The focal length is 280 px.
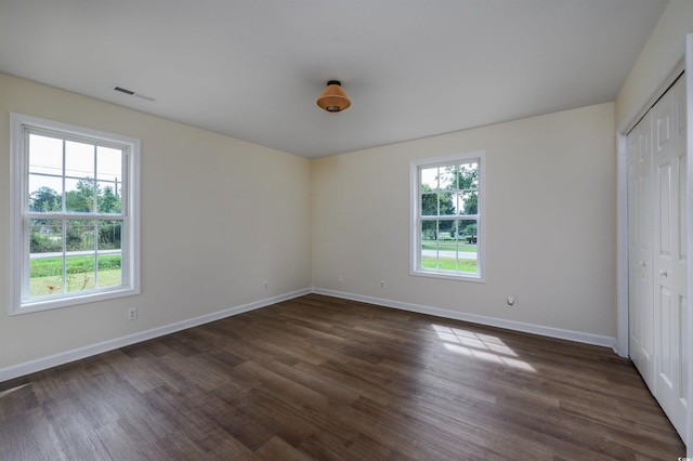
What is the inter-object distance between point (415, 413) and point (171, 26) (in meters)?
3.16

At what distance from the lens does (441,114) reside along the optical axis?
133 inches

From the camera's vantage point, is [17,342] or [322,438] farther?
[17,342]

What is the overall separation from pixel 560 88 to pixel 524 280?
2.16 m

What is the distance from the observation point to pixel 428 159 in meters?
4.24

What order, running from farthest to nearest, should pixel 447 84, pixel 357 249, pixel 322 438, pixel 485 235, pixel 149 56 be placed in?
pixel 357 249 → pixel 485 235 → pixel 447 84 → pixel 149 56 → pixel 322 438

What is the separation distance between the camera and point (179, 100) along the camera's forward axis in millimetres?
2990

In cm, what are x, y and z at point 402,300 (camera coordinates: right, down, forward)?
(89, 112, 452)

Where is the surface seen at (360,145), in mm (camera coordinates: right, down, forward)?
(224, -1407, 4668)

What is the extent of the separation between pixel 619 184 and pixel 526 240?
40.5 inches

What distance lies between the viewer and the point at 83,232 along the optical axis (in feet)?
9.77

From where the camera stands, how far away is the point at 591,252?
10.4 feet

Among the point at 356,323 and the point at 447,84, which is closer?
the point at 447,84

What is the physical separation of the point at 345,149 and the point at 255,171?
62.2 inches

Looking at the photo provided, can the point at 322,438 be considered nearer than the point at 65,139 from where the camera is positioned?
Yes

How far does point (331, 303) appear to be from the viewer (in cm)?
487

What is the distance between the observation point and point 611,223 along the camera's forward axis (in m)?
3.06

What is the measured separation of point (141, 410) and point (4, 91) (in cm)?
295

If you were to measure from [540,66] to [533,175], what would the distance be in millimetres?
1452

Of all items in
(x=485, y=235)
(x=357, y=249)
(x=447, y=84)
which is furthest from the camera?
(x=357, y=249)

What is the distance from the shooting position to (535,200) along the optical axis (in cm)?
345

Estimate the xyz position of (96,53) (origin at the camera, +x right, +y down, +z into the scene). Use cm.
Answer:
(-195, -138, 220)

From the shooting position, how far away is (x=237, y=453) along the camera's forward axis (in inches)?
64.9
